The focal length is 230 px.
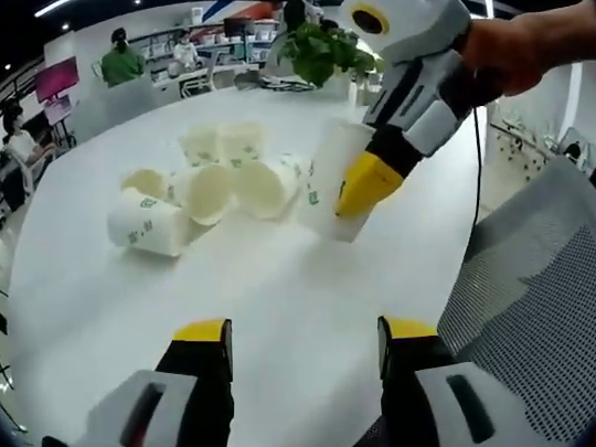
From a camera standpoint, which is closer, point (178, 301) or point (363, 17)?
point (363, 17)

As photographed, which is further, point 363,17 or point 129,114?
point 129,114

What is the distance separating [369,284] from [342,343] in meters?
0.066

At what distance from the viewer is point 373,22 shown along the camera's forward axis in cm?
10.1

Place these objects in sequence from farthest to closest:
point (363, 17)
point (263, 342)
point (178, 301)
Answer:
point (178, 301), point (263, 342), point (363, 17)

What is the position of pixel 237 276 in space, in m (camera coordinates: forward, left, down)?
(0.221, 0.059, 0.052)

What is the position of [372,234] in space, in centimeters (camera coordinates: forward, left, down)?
(26.2, -8.6, 1.3)

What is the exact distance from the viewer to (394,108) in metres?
0.141

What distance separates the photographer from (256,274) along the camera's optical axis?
0.736ft

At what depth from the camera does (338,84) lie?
719mm

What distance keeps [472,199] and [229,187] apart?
0.383m

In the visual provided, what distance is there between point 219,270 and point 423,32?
25.9 centimetres

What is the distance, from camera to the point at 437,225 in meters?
0.270

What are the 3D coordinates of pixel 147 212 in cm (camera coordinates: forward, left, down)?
(20.3, 15.4, -0.9)

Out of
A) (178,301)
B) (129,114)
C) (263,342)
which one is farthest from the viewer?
(129,114)

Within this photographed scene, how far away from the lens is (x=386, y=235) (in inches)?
10.24

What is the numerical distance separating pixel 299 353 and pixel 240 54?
14.562ft

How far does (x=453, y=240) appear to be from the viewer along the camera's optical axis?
25.0cm

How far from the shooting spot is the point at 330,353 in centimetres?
16.6

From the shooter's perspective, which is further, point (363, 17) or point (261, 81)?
point (261, 81)

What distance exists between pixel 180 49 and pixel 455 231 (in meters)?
4.435

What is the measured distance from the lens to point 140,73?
5.072ft

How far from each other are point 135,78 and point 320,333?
3.986 feet
